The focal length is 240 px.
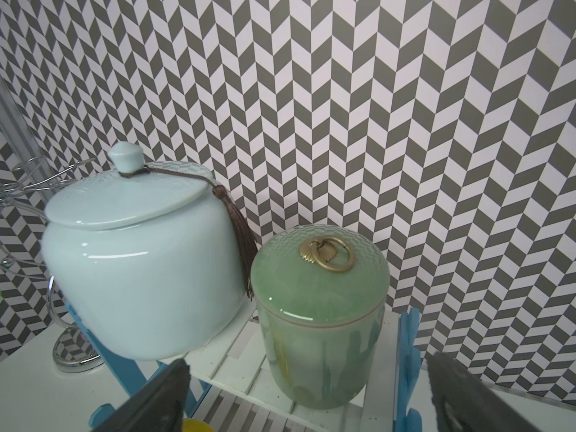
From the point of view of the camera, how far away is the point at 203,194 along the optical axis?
0.174 meters

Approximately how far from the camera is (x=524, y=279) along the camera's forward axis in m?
0.320

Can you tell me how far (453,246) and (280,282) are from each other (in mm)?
309

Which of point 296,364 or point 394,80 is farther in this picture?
point 394,80

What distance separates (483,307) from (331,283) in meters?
0.370

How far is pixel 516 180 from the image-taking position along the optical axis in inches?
10.85

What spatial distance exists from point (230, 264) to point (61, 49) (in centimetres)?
46.3

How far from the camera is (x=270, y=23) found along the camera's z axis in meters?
0.284

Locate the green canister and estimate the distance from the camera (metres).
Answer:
[320, 321], 0.112 metres

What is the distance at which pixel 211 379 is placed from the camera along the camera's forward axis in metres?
0.176

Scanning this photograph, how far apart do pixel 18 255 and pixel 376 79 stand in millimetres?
809

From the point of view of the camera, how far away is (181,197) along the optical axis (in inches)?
6.27

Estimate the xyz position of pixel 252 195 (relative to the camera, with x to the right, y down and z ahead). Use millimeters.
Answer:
(-56, -30, 397)

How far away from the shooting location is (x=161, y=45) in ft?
1.103

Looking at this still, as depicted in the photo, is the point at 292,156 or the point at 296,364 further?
the point at 292,156

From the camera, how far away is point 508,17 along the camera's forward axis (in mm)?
224

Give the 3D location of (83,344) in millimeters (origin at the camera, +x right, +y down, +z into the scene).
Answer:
(-411, 242, 482)

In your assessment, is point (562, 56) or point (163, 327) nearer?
point (163, 327)
